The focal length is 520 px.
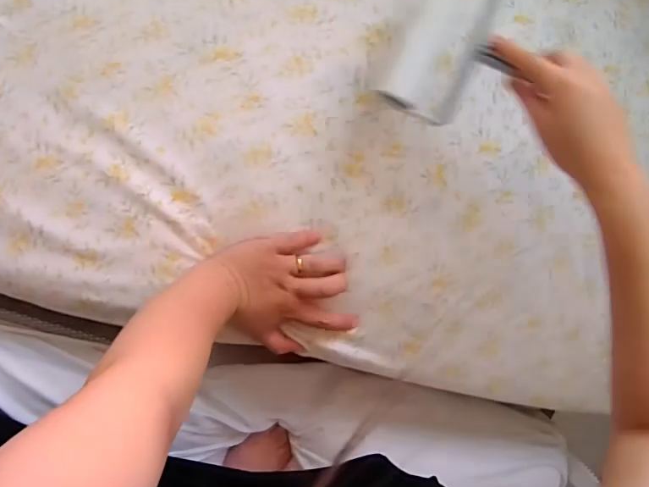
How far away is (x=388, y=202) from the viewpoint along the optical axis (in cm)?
52.2

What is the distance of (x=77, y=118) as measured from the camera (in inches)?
17.81

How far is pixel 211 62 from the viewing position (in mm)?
459

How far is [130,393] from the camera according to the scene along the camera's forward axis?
0.272m

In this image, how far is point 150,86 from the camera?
1.504 ft

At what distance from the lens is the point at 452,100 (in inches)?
17.41

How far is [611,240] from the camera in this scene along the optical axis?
1.142 feet

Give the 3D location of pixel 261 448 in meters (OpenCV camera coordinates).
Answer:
(-0.082, 0.286, 0.681)

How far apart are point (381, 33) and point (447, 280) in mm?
264

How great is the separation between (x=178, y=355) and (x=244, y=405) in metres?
0.331

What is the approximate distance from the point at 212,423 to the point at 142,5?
1.630 feet

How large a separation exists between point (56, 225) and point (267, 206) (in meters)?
0.213

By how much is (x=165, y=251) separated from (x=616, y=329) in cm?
42.2

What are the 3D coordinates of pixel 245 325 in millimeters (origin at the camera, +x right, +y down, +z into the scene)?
(-80, 84, 522)

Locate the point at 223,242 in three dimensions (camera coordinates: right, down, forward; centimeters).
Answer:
(-10.1, -0.1, 51.6)

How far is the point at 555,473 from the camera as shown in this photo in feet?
2.388

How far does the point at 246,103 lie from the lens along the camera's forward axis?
47.7 centimetres
